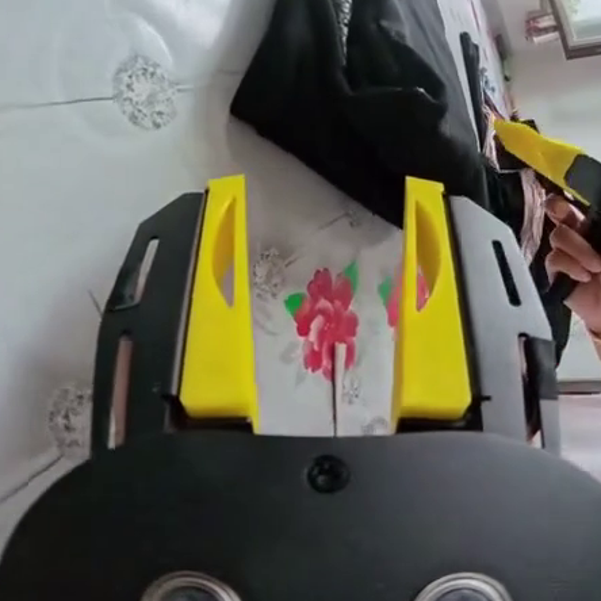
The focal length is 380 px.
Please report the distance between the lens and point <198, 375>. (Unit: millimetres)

75 millimetres

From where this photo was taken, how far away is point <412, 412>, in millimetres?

69 millimetres

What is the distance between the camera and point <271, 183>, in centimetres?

21.3 centimetres

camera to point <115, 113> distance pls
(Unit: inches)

5.2 inches

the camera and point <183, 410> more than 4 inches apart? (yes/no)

no

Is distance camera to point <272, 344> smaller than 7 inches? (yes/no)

no

